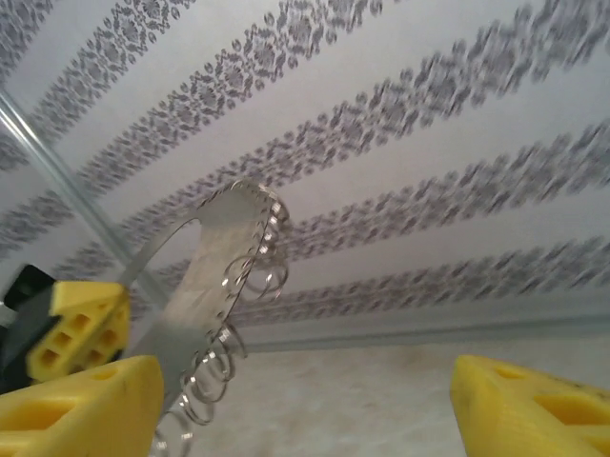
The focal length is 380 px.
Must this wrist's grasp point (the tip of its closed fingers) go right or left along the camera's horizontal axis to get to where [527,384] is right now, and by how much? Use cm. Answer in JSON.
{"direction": "right", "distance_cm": 4.3}

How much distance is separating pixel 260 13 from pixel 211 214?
1.081 feet

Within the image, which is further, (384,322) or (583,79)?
(384,322)

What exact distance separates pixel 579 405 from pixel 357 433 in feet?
1.625

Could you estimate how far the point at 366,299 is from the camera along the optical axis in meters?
0.643

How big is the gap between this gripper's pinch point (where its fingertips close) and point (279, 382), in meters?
0.640

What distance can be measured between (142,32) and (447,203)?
0.493 meters

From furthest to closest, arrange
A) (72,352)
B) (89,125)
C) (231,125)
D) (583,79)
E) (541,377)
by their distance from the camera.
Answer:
(89,125)
(231,125)
(583,79)
(72,352)
(541,377)

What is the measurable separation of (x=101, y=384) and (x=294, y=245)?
1.874ft

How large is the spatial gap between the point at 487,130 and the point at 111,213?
75.7 cm

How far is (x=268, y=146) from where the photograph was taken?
55.6 centimetres

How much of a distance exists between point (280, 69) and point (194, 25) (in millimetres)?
135

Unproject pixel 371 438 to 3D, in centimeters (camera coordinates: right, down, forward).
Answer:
(8.6, 27.0, 48.7)

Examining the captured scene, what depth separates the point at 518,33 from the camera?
1.180ft

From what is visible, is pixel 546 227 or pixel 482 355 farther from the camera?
pixel 482 355

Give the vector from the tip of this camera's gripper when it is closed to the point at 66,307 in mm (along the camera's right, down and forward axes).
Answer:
(-135, 7, 115)

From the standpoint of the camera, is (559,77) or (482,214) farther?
(482,214)

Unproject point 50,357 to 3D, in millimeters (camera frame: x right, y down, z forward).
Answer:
(-143, 70, 209)

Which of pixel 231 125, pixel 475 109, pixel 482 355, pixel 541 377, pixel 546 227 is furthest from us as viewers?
pixel 231 125

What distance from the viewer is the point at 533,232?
460mm

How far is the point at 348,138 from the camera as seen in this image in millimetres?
496

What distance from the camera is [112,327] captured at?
0.744 feet

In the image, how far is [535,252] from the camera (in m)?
0.472

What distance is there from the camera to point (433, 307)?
58.9 cm

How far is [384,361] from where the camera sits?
1.940 feet

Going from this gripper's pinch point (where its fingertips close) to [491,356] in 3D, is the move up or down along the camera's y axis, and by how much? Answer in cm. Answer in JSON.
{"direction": "down", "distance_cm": 13.0}

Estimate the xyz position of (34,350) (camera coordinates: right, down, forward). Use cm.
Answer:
(-14.4, 6.3, 19.8)
